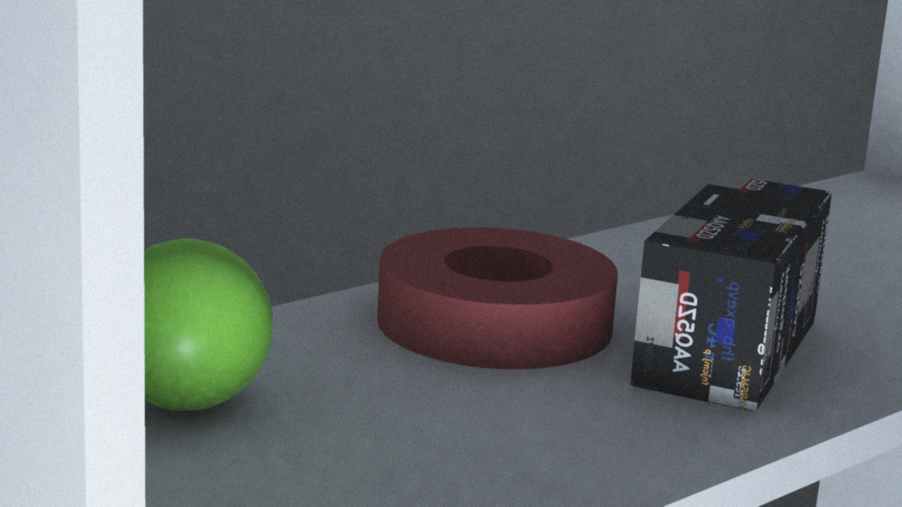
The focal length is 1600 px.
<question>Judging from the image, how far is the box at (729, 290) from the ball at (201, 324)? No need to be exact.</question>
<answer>roughly 14cm</answer>
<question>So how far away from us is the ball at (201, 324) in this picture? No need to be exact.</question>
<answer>roughly 38cm</answer>
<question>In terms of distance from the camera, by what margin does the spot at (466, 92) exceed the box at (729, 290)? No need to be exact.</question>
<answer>roughly 274cm</answer>
